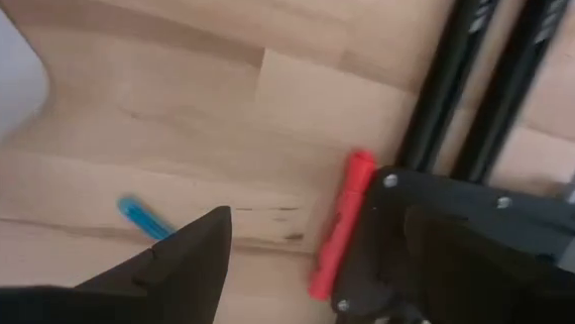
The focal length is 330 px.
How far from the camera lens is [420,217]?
0.318 feet

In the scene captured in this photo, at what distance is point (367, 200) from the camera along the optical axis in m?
0.232

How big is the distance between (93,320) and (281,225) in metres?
0.210

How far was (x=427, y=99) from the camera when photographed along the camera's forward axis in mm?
231

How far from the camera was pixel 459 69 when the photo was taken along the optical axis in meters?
0.223

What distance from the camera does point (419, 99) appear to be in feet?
0.785

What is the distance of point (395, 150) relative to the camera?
250 millimetres

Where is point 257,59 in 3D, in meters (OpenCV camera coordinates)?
(-0.018, -0.064, 0.206)

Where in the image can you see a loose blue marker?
(143,216)

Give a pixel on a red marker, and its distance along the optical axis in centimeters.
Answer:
[338,229], 24.1 centimeters

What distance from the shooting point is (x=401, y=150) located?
24.6cm

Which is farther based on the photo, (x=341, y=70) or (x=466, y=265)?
(x=341, y=70)

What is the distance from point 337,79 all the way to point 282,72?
0.124ft

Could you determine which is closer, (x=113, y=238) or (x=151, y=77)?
(x=151, y=77)

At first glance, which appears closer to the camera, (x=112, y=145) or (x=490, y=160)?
(x=112, y=145)

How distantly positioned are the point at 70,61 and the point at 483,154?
0.931ft

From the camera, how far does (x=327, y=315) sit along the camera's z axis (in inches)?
11.29

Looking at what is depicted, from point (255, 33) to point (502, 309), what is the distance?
0.185 meters

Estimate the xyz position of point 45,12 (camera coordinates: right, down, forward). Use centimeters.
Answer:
(-12.8, -8.0, 17.4)
